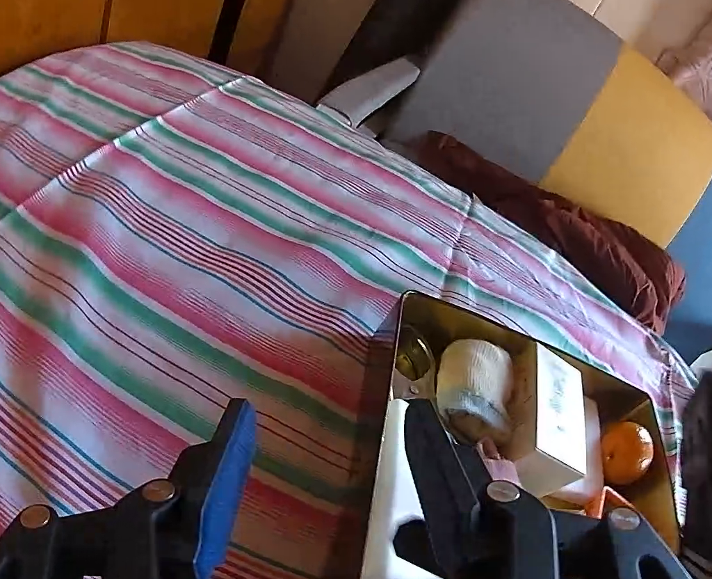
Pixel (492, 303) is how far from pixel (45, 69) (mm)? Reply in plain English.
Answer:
Pixel (492, 303) lies at a distance from pixel (45, 69) of about 560 mm.
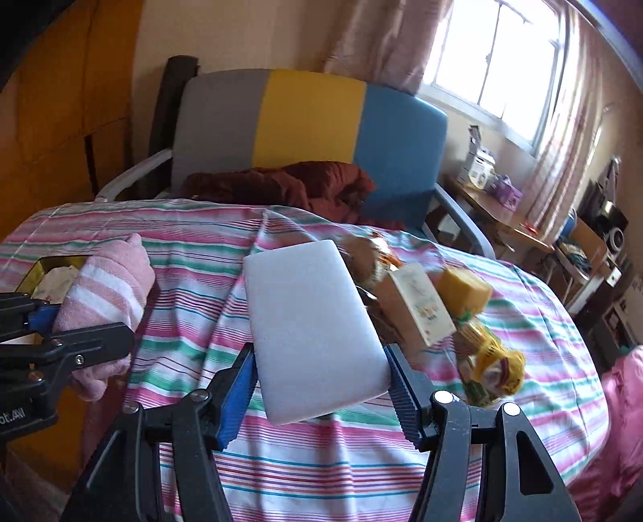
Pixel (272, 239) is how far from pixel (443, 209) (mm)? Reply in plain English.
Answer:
Pixel (272, 239) lies at a distance from pixel (443, 209) of about 1163 mm.
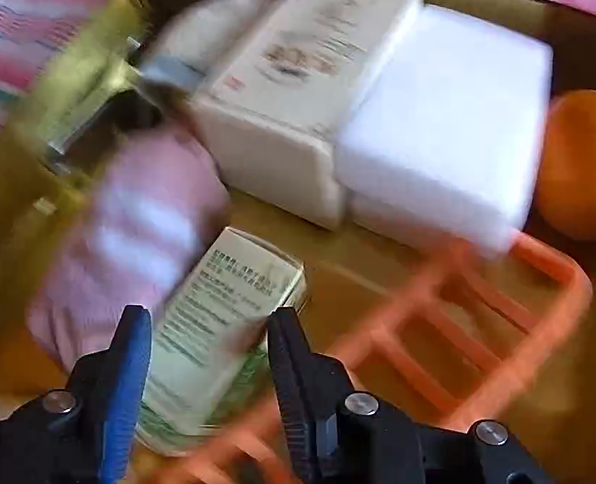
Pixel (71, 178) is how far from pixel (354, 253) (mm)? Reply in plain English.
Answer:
Pixel (71, 178) lies at a distance from pixel (354, 253) of about 140 mm.
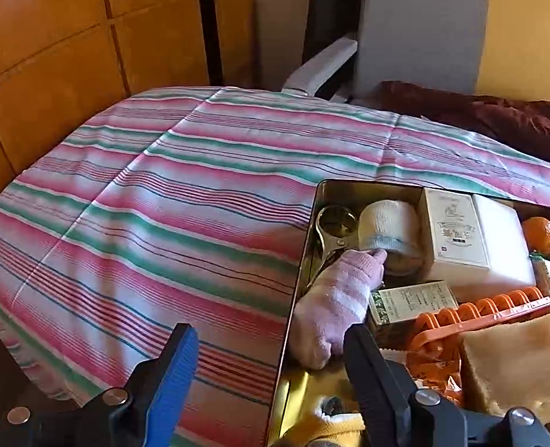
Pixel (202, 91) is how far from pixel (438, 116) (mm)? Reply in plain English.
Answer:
Pixel (202, 91) lies at a distance from pixel (438, 116) of about 540 mm.
